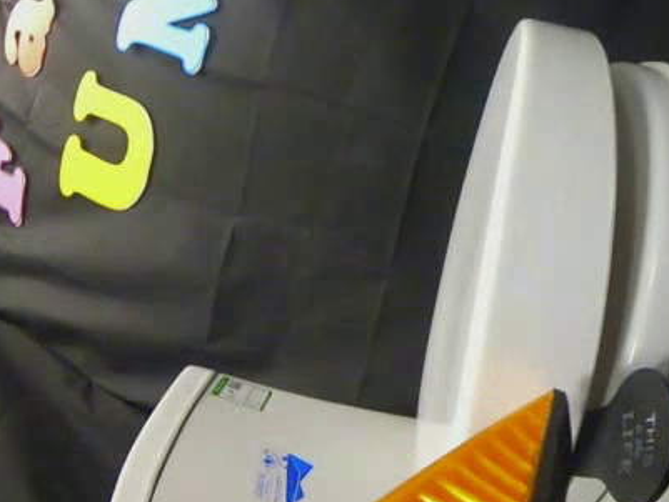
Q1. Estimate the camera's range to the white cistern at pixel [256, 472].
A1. The z-distance from the camera to the white cistern at pixel [256, 472] is 48.3 centimetres.

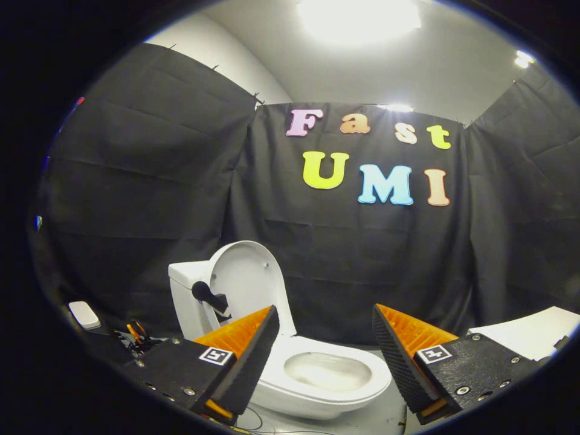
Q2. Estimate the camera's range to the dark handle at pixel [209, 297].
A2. The z-distance from the camera to the dark handle at pixel [209, 297] is 34.6 centimetres.

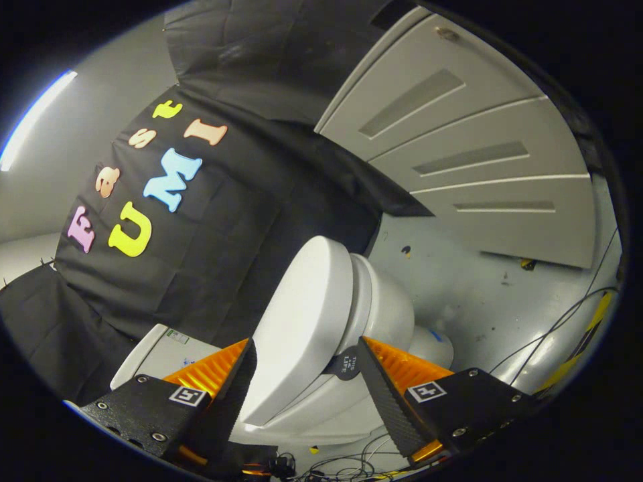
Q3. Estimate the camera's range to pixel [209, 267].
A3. The z-distance from the camera to pixel [209, 267] is 101.3 centimetres.

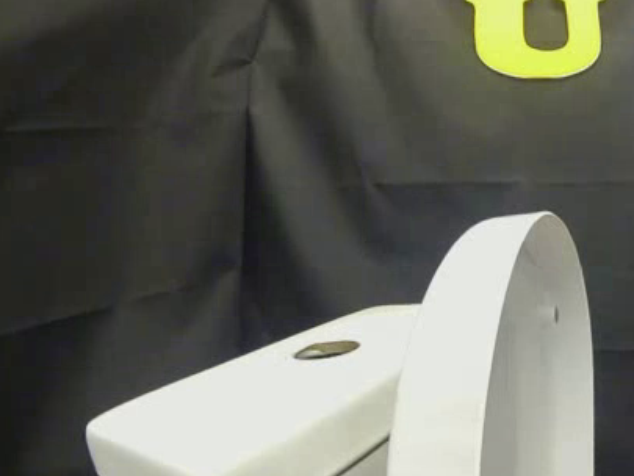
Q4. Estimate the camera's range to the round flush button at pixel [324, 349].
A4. The z-distance from the camera to the round flush button at pixel [324, 349] is 36.2 centimetres.

